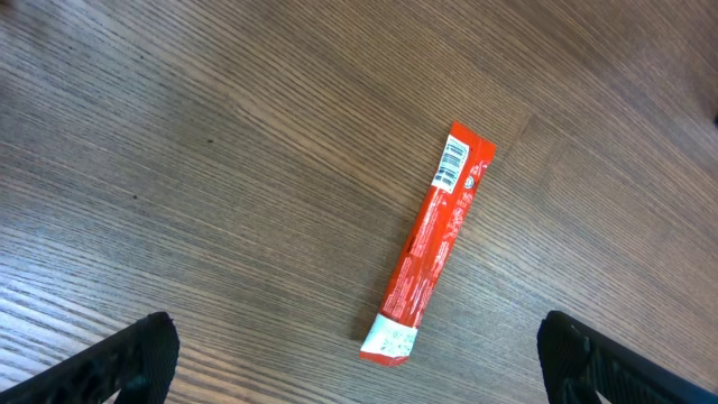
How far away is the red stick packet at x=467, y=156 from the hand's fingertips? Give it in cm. 16.2
